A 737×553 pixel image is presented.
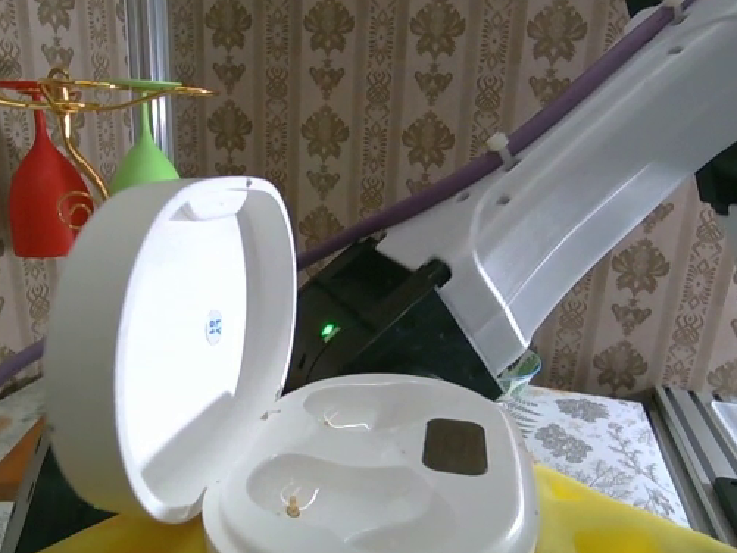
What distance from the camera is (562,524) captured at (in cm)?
6.8

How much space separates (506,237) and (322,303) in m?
0.072

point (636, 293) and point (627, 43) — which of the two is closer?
point (627, 43)

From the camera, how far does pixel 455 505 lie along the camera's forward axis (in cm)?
6.4

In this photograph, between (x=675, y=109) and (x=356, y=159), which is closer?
(x=675, y=109)

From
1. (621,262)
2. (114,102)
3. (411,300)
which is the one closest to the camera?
(411,300)

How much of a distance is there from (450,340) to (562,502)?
4.84 inches

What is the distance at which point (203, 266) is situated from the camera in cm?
8.5

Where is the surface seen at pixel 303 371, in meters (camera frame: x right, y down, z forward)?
(-0.022, 0.033, 0.198)

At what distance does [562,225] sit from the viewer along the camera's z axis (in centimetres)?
21.4

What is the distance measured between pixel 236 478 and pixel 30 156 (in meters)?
0.609

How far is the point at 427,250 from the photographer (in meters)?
0.207

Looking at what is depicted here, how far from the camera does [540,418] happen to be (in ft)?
2.139

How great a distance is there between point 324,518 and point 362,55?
0.749m

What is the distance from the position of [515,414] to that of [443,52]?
0.448 m

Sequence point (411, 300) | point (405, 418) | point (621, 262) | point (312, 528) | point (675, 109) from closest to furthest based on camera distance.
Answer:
point (312, 528) < point (405, 418) < point (411, 300) < point (675, 109) < point (621, 262)

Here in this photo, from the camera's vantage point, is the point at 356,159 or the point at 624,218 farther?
the point at 356,159

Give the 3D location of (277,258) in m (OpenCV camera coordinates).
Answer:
(-0.016, -0.003, 0.100)

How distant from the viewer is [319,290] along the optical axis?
22.6 centimetres

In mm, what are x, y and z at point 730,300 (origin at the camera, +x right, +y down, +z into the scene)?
(444, 30, 697)

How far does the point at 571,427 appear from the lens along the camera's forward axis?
2.080 ft

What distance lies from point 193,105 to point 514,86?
0.442 m

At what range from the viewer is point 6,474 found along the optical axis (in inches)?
18.72
